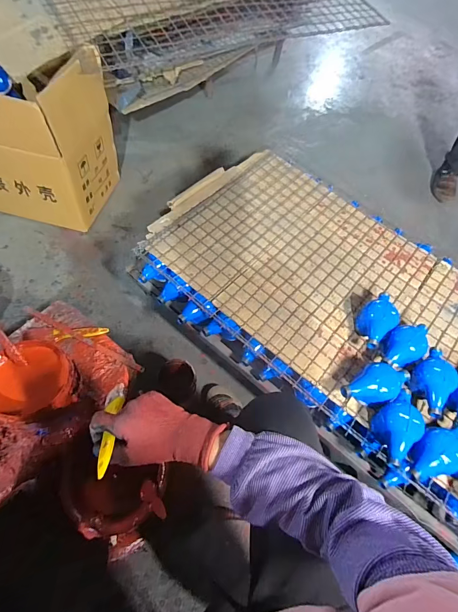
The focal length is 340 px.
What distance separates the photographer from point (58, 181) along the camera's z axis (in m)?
1.111

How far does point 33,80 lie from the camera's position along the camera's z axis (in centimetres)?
120.1

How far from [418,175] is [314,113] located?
2.206 ft

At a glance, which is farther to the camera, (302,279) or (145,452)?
(302,279)

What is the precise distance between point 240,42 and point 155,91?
1.753 ft

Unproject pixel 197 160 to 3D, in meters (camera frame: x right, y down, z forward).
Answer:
(-0.142, -0.667, 1.564)

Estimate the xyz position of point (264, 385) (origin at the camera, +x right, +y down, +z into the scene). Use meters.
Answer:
(0.086, 0.191, 0.825)

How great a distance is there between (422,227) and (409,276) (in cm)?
51.1

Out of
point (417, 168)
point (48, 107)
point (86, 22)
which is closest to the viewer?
point (48, 107)

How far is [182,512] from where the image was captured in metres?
0.766

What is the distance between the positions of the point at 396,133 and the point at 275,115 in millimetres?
644

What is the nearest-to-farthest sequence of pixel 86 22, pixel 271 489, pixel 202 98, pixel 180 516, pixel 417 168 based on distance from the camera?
1. pixel 271 489
2. pixel 180 516
3. pixel 86 22
4. pixel 417 168
5. pixel 202 98

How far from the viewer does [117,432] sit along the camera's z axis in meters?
0.410

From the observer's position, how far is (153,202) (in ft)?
4.631

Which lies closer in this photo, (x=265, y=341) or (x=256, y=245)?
(x=265, y=341)

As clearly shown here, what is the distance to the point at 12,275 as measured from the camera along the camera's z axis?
1167 millimetres

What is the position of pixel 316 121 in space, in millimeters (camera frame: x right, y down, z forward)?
(470, -990, 1833)

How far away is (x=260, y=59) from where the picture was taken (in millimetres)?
2016

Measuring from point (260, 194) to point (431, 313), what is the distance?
0.611m

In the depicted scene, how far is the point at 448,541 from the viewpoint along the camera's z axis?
0.720 meters

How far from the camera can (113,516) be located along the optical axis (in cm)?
74.4

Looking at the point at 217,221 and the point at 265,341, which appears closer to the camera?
the point at 265,341

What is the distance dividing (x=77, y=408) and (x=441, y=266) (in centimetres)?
105.5
